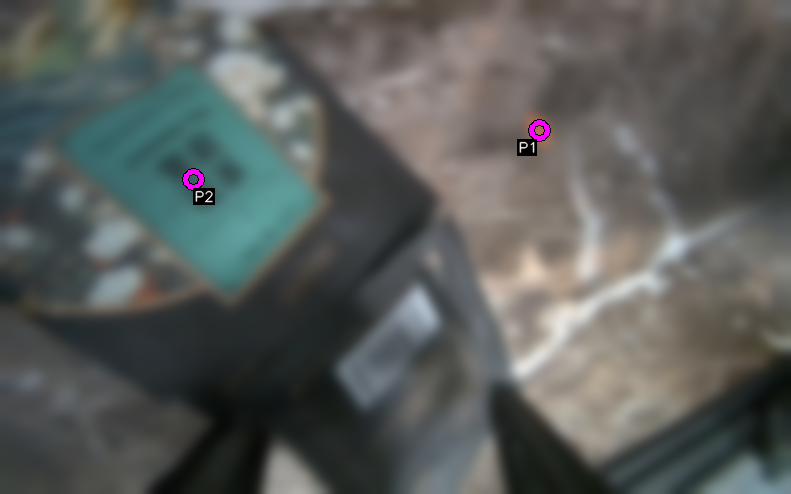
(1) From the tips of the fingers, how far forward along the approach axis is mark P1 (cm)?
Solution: 6.9 cm in the pointing direction.
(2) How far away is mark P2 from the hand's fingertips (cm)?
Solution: Around 8.4 cm, I'd say.
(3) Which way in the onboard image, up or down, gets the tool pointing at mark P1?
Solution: Go up to aim at mark P1.
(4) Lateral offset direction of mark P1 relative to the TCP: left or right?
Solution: Right, as far as I can tell.
